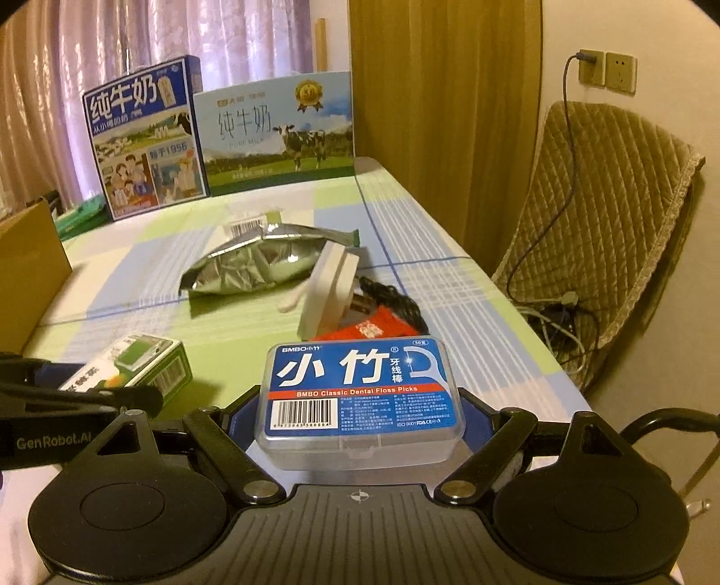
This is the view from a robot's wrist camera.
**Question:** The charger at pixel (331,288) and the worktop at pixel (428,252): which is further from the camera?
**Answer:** The worktop

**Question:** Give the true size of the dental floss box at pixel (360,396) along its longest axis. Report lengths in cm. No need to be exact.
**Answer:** Approx. 8 cm

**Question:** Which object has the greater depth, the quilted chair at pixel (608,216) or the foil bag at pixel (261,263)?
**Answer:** The quilted chair

